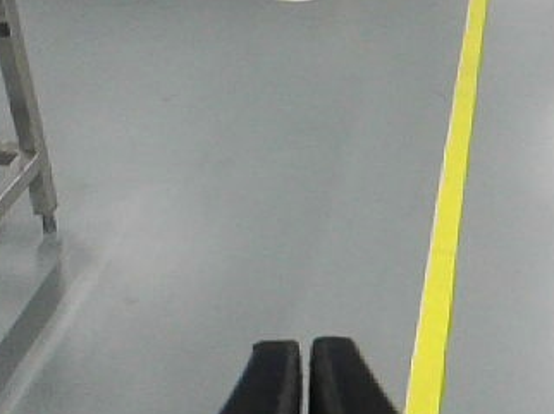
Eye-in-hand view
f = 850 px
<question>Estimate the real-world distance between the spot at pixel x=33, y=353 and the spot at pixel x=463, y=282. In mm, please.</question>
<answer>approximately 801 millimetres</answer>
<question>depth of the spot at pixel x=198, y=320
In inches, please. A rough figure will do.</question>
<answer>approximately 61 inches</answer>
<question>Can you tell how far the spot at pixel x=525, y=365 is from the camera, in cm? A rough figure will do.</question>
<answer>approximately 146 centimetres</answer>
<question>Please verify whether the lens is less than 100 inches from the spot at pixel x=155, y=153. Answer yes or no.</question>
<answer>yes</answer>
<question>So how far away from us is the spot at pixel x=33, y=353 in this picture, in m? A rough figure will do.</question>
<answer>approximately 1.50 metres</answer>
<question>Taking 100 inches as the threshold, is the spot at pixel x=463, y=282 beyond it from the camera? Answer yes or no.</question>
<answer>no</answer>
